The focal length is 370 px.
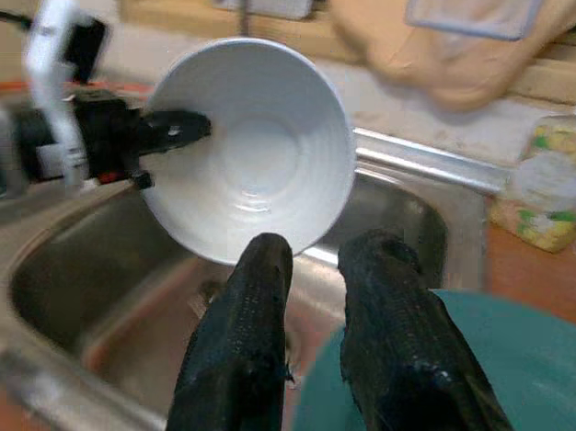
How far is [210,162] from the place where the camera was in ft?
1.064

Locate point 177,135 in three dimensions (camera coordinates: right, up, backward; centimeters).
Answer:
(-8.4, 6.0, -27.8)

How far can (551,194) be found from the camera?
0.354 m

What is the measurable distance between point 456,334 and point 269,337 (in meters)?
0.033

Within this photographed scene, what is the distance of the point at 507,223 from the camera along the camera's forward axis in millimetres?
394

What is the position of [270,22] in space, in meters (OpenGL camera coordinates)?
(-0.028, 0.292, -0.554)

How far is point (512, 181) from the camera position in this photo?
38.3 cm

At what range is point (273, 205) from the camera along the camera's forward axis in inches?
12.61

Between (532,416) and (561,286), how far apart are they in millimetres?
173

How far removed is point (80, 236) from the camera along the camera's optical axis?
365 mm

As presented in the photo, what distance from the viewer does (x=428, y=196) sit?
17.23 inches

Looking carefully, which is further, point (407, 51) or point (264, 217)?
point (407, 51)

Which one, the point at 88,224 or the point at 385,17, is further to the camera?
the point at 385,17

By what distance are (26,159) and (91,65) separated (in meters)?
0.069

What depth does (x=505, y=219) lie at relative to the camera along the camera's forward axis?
0.395m

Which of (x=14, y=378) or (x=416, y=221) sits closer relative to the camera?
(x=14, y=378)

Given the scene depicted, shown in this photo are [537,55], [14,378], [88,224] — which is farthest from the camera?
[537,55]

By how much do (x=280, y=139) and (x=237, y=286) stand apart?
254 mm

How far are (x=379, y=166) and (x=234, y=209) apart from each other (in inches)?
9.50

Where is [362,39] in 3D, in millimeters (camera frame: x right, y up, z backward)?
(97, 230, -478)

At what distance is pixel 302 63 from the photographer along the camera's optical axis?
25.9 centimetres

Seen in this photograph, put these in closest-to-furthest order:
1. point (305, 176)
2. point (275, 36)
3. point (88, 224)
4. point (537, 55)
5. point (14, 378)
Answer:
point (14, 378), point (305, 176), point (88, 224), point (537, 55), point (275, 36)

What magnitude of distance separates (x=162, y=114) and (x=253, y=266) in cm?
23.1
